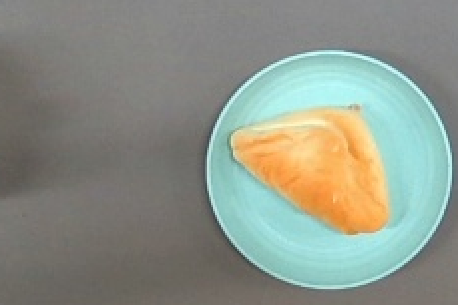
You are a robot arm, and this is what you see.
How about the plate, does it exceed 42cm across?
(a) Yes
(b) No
b
